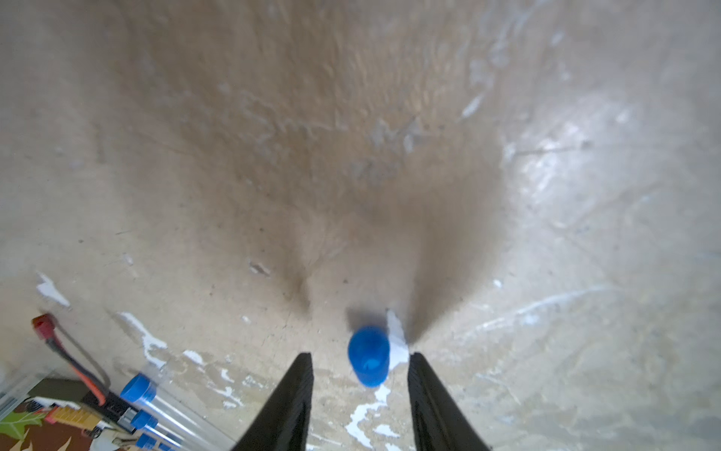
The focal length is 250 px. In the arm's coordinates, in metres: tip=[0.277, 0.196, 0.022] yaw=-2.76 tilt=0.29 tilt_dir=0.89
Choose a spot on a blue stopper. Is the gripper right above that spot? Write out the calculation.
Blue stopper: at (369, 346)
Spot straight below the gripper: (360, 368)
Gap right in the picture ≈ 0.002 m
Gap up in the picture ≈ 0.007 m
Picture right, in the arm's axes = (cos(yaw), sin(yaw)) = (cos(-2.76), sin(-2.76)) = (-0.928, -0.372)
Picture up, in the arm's axes = (-sin(yaw), cos(yaw)) = (0.372, -0.928)
Move = gap right × picture right + gap up × picture up = 0.002 × (-0.928, -0.372) + 0.007 × (0.372, -0.928) = (0.001, -0.007) m
Goal = tip + move = (0.277, 0.196) + (0.001, -0.007) = (0.278, 0.189) m
Length of the move = √(0.001² + (-0.007)²) = 0.007 m
Lined up (within 0.02 m)? 0.007 < 0.02, so yes
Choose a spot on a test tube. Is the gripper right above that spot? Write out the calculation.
Test tube: at (183, 423)
Spot straight below the gripper: (360, 368)
Gap right in the picture ≈ -0.193 m
Gap up in the picture ≈ -0.213 m
Picture right, in the arm's axes = (cos(yaw), sin(yaw)) = (cos(-2.76), sin(-2.76)) = (-0.928, -0.372)
Picture up, in the arm's axes = (-sin(yaw), cos(yaw)) = (0.372, -0.928)
Move = gap right × picture right + gap up × picture up = -0.193 × (-0.928, -0.372) + (-0.213) × (0.372, -0.928) = (0.100, 0.269) m
Goal = tip + move = (0.277, 0.196) + (0.100, 0.269) = (0.377, 0.465) m
Length of the move = √(0.100² + 0.269²) = 0.287 m
Lined up (within 0.02 m)? 0.287 ≥ 0.02, so no
